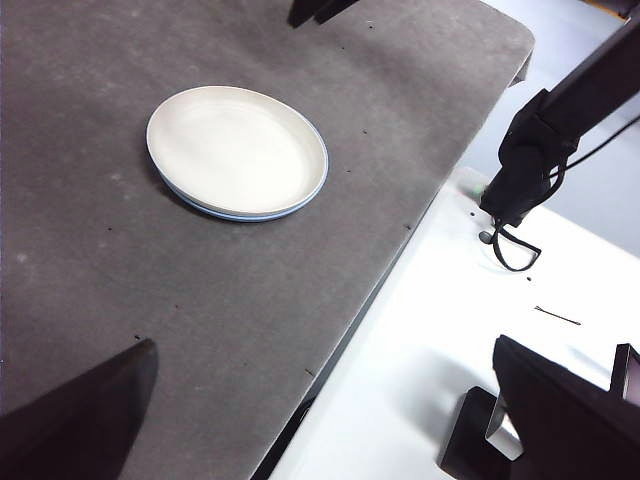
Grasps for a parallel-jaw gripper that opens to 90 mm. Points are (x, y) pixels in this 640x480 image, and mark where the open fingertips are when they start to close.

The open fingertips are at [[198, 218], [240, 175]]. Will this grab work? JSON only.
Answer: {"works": true}

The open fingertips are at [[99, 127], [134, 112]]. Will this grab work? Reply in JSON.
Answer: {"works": false, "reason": "misses"}

